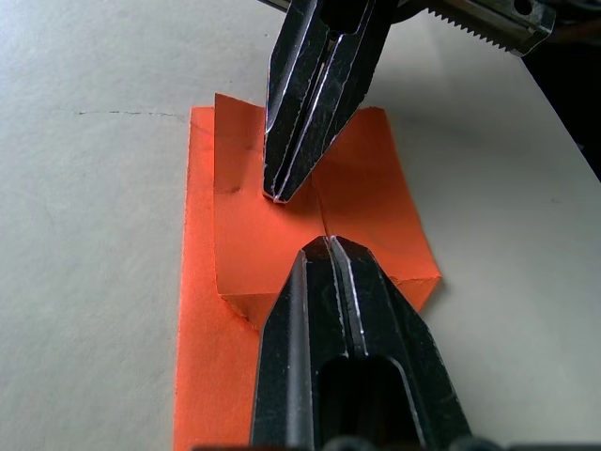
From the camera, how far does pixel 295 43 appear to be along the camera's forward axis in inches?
4.23

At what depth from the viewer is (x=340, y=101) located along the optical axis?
0.104 metres

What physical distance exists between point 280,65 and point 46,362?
0.317ft

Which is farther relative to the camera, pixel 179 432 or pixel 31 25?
pixel 31 25

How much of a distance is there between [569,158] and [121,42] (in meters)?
0.191

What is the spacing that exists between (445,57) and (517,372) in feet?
0.486

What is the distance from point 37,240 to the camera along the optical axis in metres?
0.098

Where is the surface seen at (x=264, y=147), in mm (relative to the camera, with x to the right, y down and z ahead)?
(-11, -23, 114)

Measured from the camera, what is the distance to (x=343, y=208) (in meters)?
0.117

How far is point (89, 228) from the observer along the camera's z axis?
0.335 feet

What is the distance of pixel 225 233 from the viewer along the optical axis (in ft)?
0.344

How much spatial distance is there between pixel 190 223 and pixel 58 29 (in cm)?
11.3

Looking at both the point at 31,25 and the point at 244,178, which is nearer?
the point at 244,178

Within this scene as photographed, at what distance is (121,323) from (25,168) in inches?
2.41

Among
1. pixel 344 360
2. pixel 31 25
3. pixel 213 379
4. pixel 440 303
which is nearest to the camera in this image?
pixel 344 360

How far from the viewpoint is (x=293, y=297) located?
7.2 centimetres

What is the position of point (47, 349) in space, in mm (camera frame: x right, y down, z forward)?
(-57, 28, 83)

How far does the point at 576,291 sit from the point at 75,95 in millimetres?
179

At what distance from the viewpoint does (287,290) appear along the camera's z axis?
0.250 feet

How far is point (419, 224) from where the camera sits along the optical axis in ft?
0.392

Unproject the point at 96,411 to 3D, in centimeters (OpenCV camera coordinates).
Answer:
(-4.3, 4.0, 7.8)

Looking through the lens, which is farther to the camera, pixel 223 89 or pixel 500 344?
pixel 223 89

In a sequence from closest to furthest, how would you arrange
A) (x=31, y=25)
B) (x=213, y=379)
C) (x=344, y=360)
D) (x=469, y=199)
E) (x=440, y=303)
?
(x=344, y=360)
(x=213, y=379)
(x=440, y=303)
(x=469, y=199)
(x=31, y=25)
